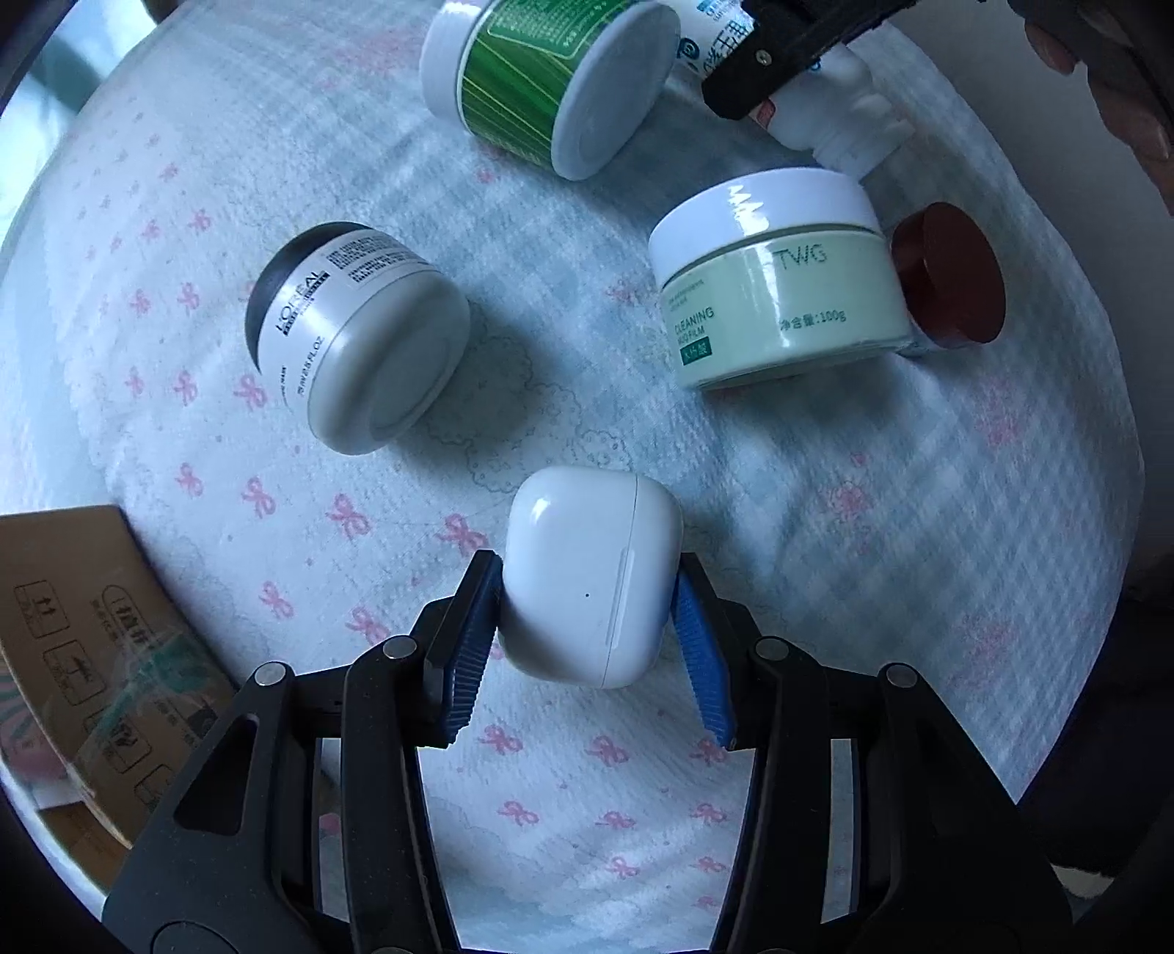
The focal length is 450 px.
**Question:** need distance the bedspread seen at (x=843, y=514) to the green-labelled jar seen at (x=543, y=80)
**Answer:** 16 centimetres

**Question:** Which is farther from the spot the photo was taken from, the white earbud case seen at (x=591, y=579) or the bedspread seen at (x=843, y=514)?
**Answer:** the bedspread

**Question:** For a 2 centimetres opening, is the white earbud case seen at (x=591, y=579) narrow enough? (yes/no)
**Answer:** no

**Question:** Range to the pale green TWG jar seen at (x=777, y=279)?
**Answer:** 9 centimetres

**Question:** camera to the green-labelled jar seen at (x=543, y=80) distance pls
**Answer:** 8 centimetres

